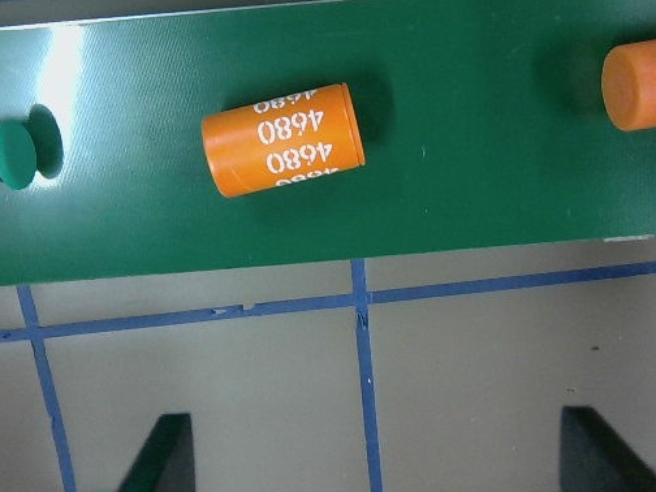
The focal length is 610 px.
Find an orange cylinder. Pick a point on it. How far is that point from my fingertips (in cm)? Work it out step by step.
Where the fingertips would meet: at (372, 423), depth ~ 16.0 cm
Orange cylinder: at (280, 141), depth ~ 31.1 cm
Ahead = object depth - fingertip depth = 31.1 - 16.0 = 15.1 cm
Right of the fingertips ~ -3.6 cm
Down from the fingertips ~ -9.1 cm
Distance = sqrt(ahead**2 + right**2 + down**2) = sqrt(15.1**2 + (-3.6)**2 + (-9.1)**2) = 18.0 cm
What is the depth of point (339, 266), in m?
0.44
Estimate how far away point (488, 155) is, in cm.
35.3
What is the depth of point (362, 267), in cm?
44.5
